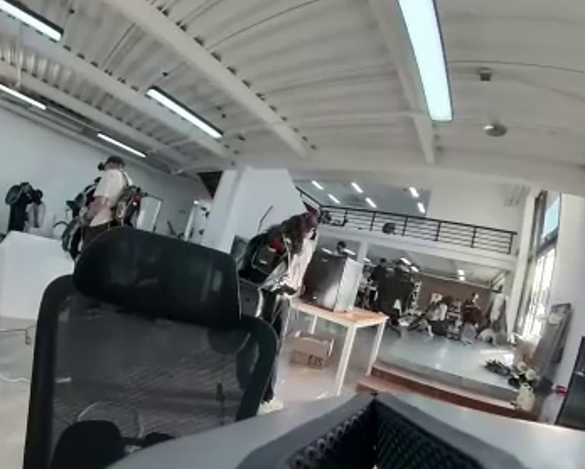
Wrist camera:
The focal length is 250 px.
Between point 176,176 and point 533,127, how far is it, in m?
approx. 6.12 m
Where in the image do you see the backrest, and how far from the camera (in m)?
144,355, 0.48 m
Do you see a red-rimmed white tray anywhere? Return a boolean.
false
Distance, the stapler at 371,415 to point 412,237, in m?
not in view
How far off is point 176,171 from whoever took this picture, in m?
approx. 5.50 m
